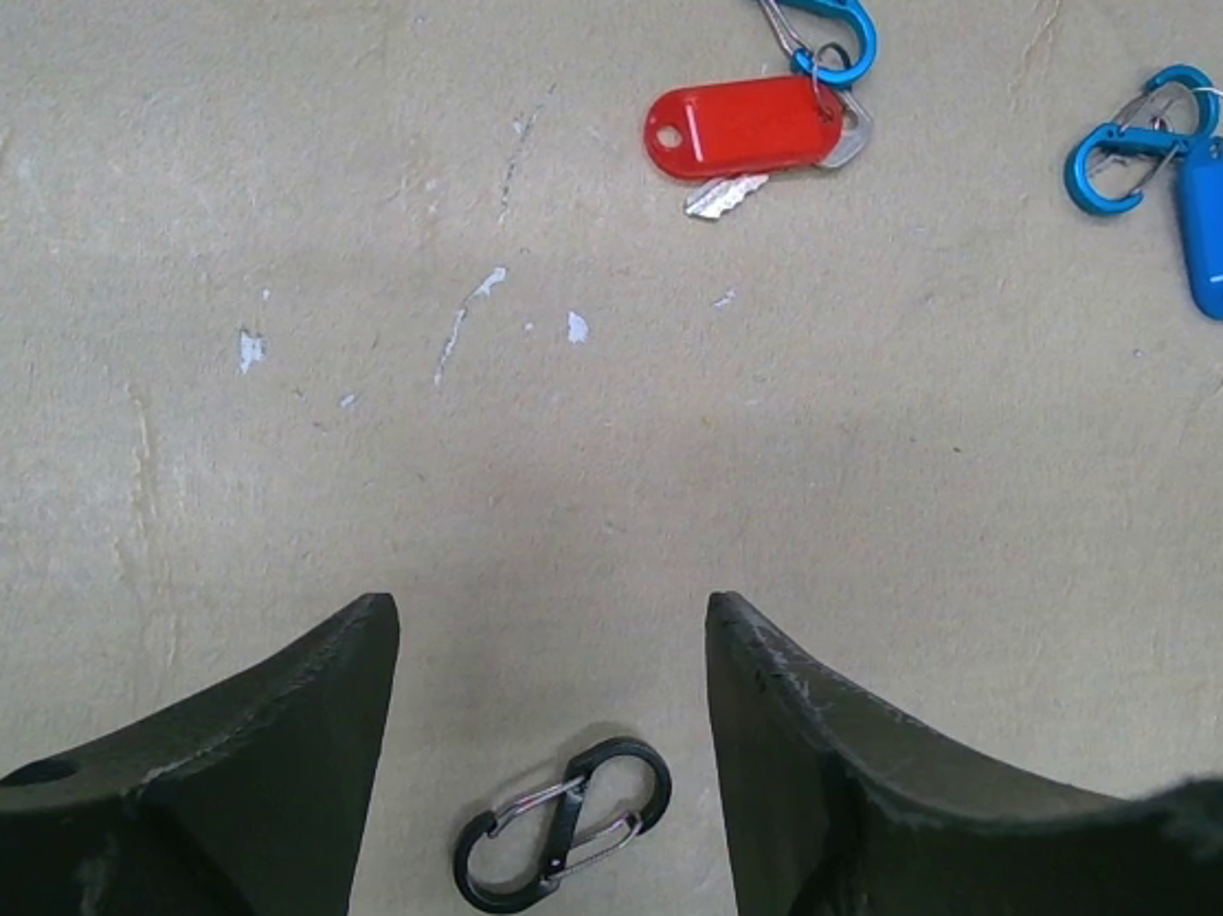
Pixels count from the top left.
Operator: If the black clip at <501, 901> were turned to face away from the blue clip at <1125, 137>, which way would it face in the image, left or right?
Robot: Left
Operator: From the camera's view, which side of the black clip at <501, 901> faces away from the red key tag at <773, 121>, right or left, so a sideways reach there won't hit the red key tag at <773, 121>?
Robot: Left
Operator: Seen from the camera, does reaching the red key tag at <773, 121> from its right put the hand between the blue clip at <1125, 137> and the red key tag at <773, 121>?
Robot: Yes
